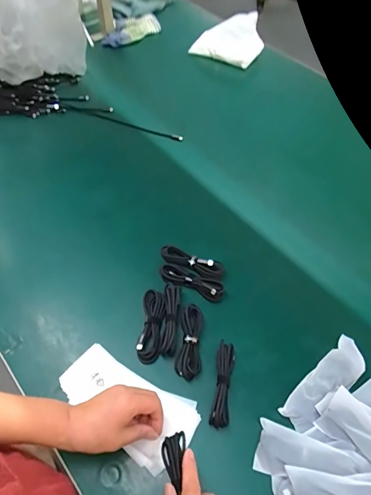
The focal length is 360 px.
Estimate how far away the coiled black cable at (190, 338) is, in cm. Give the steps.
Opposite edges: (191, 304), (187, 381)
Physical size ~ 11.6 cm
Apparent size = sqrt((191 - 187)**2 + (381 - 304)**2) = 77 px
Depth = focal length * physical size / apparent size = 360 * 11.6 / 77 = 54.2 cm
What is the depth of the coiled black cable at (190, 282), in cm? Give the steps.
Opposite edges: (160, 270), (223, 295)
Physical size ~ 11.3 cm
Apparent size = sqrt((223 - 160)**2 + (295 - 270)**2) = 68 px
Depth = focal length * physical size / apparent size = 360 * 11.3 / 68 = 59.8 cm
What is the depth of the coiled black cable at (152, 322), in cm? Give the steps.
Opposite edges: (155, 290), (145, 364)
Physical size ~ 11.5 cm
Apparent size = sqrt((155 - 145)**2 + (364 - 290)**2) = 75 px
Depth = focal length * physical size / apparent size = 360 * 11.5 / 75 = 55.2 cm
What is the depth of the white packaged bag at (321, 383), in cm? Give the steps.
Opposite edges: (357, 347), (291, 423)
Physical size ~ 14.1 cm
Apparent size = sqrt((357 - 291)**2 + (423 - 347)**2) = 101 px
Depth = focal length * physical size / apparent size = 360 * 14.1 / 101 = 50.3 cm
